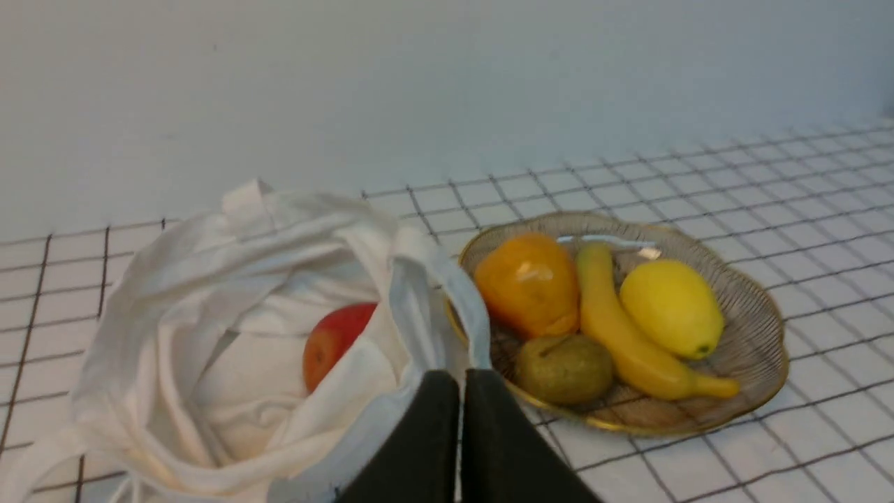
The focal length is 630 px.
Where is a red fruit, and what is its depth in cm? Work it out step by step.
Pixel: (338, 340)
Edges: (303, 372), (361, 303)
Size in the image = √((361 - 303)² + (372 - 303)²) = 90 px
Physical size ≈ 5.7 cm
Depth = focal length × physical size / size in the image = 630 × 5.7 / 90 = 39.9 cm
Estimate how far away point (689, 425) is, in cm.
40.3
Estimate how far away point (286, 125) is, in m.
0.568
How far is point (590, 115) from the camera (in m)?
0.680
